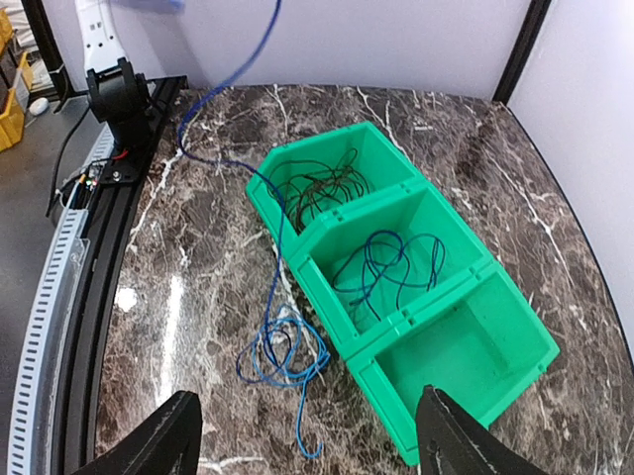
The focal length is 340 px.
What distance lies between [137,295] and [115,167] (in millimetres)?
224

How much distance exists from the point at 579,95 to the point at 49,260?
903 mm

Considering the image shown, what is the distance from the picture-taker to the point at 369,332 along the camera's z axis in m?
0.290

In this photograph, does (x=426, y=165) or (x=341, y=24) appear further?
(x=341, y=24)

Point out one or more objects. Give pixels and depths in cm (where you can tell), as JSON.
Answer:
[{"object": "green bin", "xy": [456, 356], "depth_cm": 33.4}, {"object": "blue cable", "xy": [282, 346]}]

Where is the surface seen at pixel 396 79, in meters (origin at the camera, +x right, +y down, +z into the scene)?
(0.192, -0.344, 0.664)

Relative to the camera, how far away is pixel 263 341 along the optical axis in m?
0.340

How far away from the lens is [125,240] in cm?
39.9

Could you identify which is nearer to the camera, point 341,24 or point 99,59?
point 99,59

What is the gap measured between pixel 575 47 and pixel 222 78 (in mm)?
705

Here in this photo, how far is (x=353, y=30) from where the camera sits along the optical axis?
1.854 ft

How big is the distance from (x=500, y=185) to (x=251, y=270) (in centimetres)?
41.4

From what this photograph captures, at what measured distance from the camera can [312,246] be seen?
338 mm

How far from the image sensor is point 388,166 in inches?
16.21

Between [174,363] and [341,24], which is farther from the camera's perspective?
[341,24]

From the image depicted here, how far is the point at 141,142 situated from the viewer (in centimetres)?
47.9

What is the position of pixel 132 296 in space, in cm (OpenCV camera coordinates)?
(-20.6, 6.8, 35.8)

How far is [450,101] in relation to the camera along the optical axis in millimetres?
624
